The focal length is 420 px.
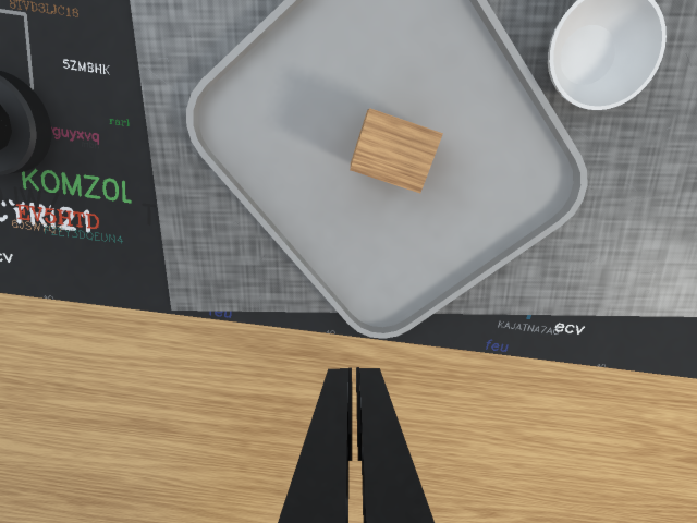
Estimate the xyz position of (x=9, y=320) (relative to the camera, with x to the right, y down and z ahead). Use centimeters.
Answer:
(-96.2, 16.8, 118.8)

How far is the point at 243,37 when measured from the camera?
0.357 m

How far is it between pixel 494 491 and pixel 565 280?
1217 millimetres

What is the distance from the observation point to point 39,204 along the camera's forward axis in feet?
1.333

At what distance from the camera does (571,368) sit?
47.92 inches

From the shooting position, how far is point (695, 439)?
1290mm

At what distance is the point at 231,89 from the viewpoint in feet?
1.205

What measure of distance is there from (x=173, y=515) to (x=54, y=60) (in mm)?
1502

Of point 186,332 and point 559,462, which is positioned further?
point 559,462

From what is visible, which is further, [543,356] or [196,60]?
[543,356]

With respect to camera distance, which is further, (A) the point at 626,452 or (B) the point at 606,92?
(A) the point at 626,452

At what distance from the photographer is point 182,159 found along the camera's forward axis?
0.389 meters

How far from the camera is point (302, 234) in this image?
0.407m

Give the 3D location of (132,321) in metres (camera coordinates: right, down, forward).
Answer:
(-0.611, 0.171, 1.185)

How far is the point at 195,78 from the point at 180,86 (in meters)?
0.015

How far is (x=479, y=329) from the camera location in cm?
44.3

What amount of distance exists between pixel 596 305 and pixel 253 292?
353 millimetres
